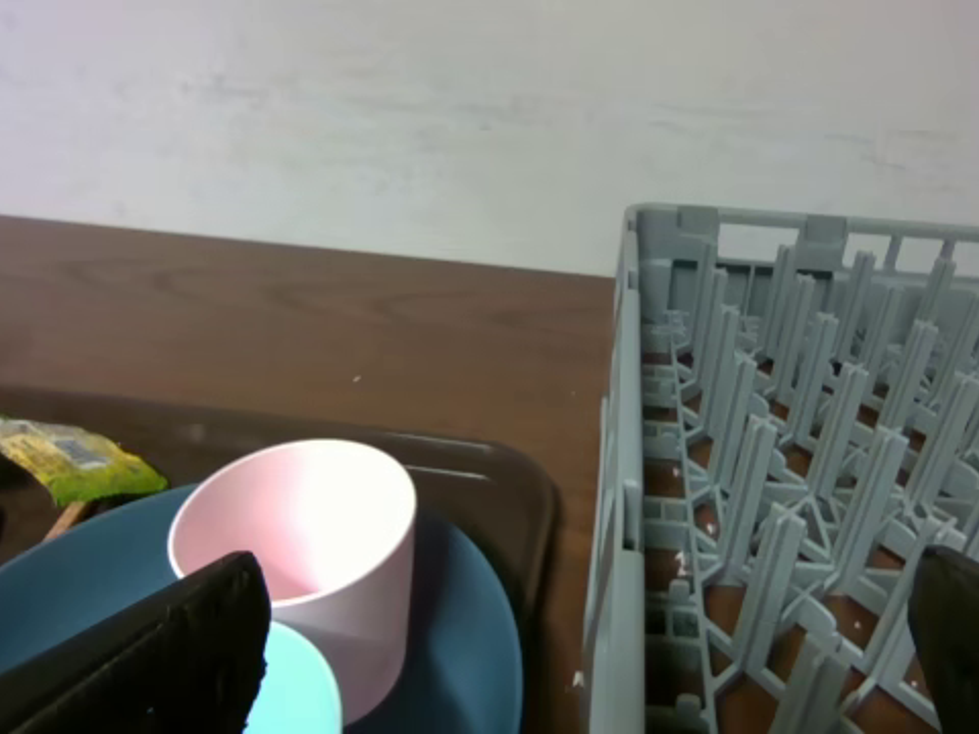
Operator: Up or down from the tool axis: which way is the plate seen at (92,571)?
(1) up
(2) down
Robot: (2) down
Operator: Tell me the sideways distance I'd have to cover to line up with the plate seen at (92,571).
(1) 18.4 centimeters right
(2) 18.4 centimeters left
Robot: (2) 18.4 centimeters left
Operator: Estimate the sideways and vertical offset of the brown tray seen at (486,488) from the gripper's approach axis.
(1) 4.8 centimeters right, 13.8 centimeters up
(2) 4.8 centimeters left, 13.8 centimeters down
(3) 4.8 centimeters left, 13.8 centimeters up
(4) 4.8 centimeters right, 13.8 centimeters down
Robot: (2) 4.8 centimeters left, 13.8 centimeters down
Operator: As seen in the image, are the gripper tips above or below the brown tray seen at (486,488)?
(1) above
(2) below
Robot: (2) below
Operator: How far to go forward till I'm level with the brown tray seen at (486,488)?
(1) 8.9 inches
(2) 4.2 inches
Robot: (1) 8.9 inches
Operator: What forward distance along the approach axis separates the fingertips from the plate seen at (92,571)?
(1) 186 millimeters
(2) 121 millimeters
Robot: (2) 121 millimeters
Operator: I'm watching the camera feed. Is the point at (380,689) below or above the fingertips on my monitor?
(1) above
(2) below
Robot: (2) below
